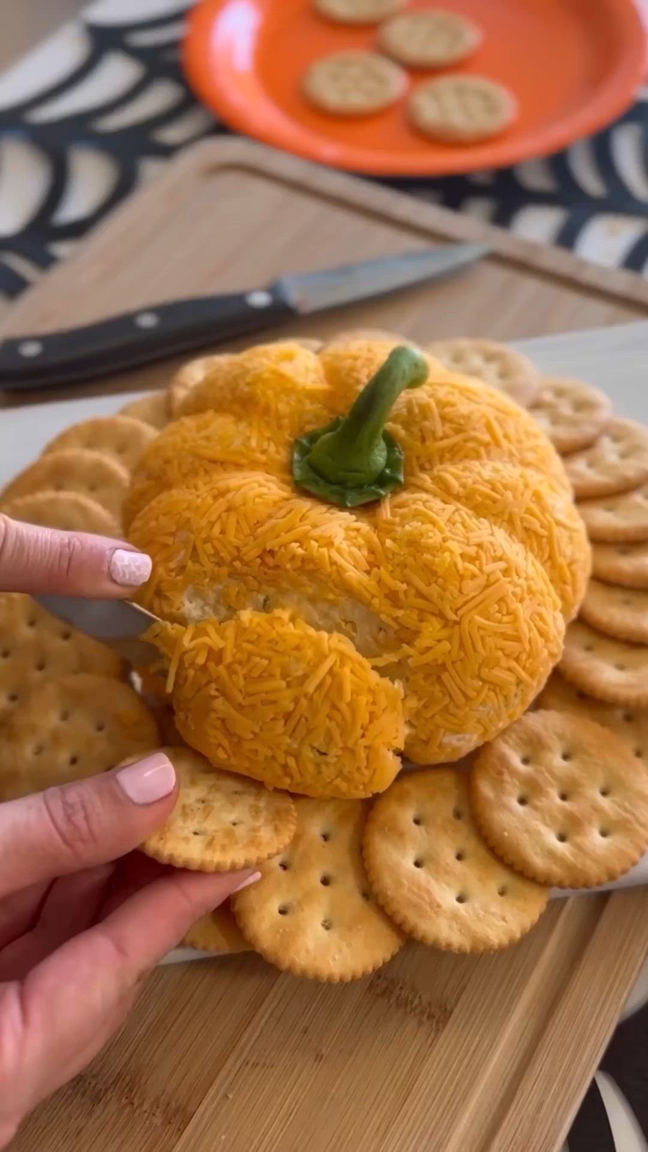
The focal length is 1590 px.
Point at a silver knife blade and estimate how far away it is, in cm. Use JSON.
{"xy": [374, 276], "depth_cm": 60.0}
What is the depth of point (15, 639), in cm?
46.2
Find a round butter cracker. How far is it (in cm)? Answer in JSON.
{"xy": [444, 867], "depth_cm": 41.7}
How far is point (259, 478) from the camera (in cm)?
41.9
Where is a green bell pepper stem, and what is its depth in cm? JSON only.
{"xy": [367, 424], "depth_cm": 40.5}
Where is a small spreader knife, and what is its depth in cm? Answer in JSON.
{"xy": [107, 623], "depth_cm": 42.9}
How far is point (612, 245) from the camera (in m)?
0.675
